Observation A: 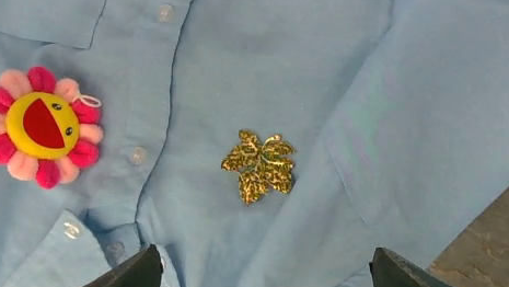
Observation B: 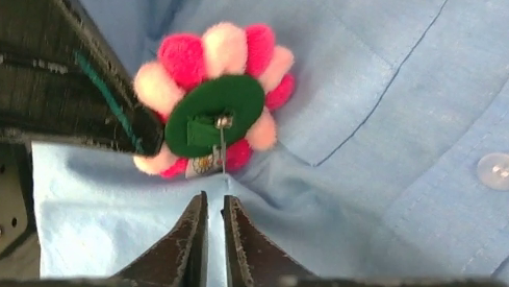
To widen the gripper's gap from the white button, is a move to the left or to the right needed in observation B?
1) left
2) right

1

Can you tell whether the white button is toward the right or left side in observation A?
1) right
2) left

2

